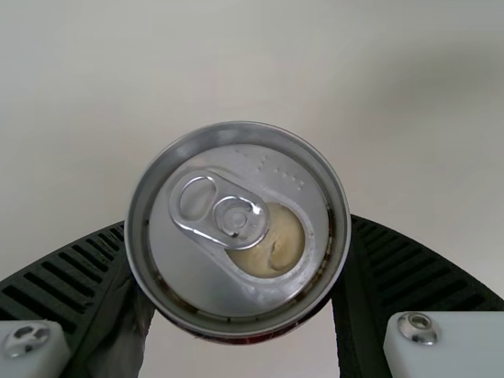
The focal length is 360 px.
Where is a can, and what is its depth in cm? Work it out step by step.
Location: (193, 268)
Endpoints: (188, 330), (288, 131)
Apparent size = √((288 - 188)² + (330 - 131)²) = 223 px
Physical size ≈ 6.2 cm
Distance = focal length × physical size / apparent size = 360 × 6.2 / 223 = 10.0 cm
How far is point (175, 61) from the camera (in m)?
0.339
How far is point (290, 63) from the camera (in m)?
0.346
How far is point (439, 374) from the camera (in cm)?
6.0
